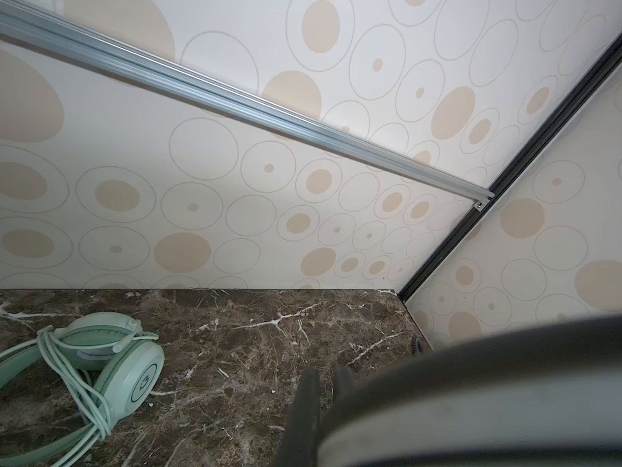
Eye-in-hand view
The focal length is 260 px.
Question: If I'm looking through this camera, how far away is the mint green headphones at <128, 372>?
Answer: About 37.5 cm.

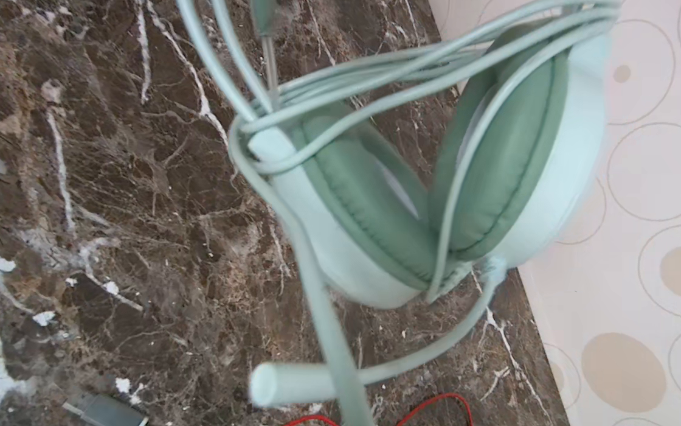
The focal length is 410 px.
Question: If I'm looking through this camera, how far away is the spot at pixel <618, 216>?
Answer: About 45.4 cm.

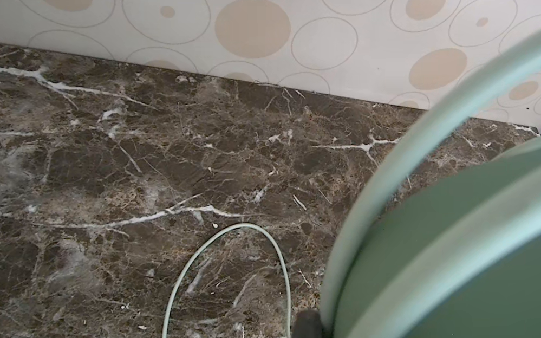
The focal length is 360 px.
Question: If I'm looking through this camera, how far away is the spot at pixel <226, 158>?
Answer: About 52.2 cm.

